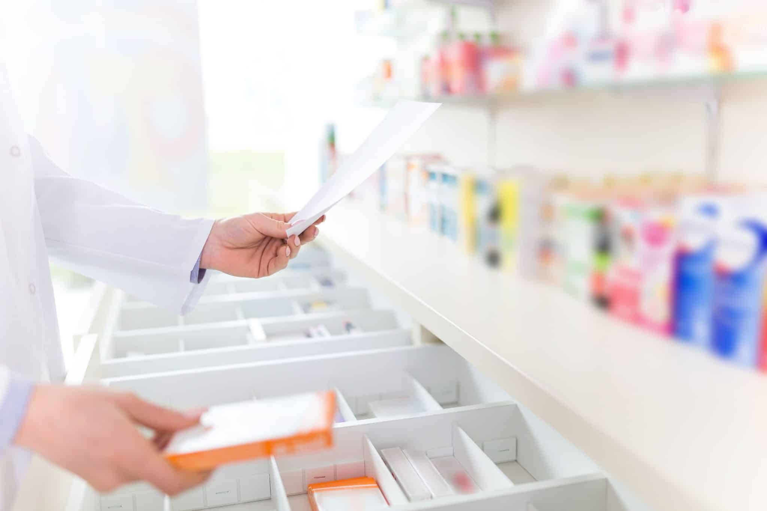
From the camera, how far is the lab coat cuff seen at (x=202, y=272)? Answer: About 1.36 m.
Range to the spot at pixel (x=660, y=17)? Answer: Looks like 1.25 m.
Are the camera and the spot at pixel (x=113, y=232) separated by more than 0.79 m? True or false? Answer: True.
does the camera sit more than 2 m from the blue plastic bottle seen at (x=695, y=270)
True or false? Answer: False.
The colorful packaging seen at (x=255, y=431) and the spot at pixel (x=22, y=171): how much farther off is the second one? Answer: Estimated 0.26 m.
